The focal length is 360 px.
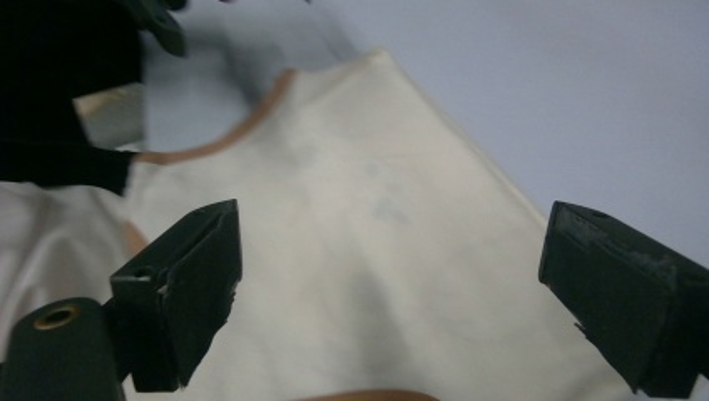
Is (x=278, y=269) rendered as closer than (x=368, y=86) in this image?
Yes

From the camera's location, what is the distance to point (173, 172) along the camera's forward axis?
0.266 m

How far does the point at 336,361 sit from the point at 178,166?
0.187 m

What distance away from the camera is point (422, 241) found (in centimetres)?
20.5

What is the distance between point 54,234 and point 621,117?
0.382 metres

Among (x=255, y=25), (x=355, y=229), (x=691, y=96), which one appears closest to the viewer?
(x=355, y=229)

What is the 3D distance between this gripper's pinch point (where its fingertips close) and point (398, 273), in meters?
0.090

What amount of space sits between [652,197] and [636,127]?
59mm

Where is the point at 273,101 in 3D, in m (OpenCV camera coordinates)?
(-0.066, -0.084, 0.302)

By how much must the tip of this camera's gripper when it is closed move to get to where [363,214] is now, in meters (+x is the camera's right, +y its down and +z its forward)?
(-0.003, 0.000, 0.109)

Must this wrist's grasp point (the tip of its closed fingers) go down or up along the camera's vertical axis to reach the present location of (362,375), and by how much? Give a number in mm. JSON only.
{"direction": "down", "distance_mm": 72}

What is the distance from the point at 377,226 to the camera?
0.706 feet

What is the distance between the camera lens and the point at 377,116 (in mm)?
274

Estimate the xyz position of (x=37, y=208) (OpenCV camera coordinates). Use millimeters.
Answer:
(-216, 5, 246)

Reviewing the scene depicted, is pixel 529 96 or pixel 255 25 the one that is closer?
pixel 529 96

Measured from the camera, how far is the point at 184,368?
6.7 cm

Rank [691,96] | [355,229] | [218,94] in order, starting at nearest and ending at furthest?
1. [355,229]
2. [691,96]
3. [218,94]

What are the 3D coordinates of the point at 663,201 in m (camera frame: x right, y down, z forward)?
(0.172, 0.000, 0.199)

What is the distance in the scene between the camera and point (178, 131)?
298 mm

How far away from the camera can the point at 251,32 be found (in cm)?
38.4

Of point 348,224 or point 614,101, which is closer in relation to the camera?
point 348,224

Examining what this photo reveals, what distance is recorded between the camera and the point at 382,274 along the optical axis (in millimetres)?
196

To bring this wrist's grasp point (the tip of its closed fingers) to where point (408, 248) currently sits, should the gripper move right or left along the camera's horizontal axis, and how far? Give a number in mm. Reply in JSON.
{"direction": "right", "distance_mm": 22}

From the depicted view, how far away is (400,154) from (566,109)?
121 millimetres

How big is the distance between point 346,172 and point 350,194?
0.019 metres

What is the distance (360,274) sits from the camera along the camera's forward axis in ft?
0.650

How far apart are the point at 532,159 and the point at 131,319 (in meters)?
0.231
